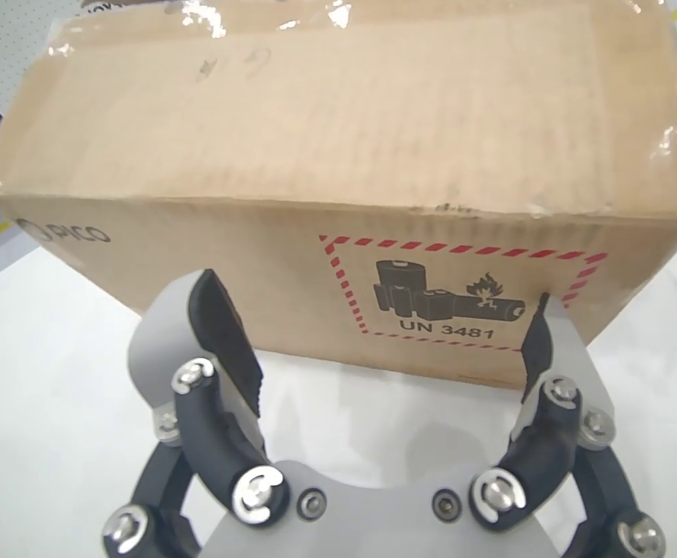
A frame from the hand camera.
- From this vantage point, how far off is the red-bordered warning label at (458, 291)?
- Depth: 4.5 inches.
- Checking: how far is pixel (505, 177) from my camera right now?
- 3.2 inches, roughly.
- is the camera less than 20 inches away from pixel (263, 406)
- Yes.
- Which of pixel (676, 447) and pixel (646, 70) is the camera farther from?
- That's pixel (676, 447).
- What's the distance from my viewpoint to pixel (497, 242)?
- The camera is 3.5 inches from pixel (497, 242).
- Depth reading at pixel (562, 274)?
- Around 3.7 inches.
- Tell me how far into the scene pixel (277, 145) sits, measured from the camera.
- It's 4.2 inches away.
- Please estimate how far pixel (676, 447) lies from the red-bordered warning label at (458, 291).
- The distance is about 7.2 inches.
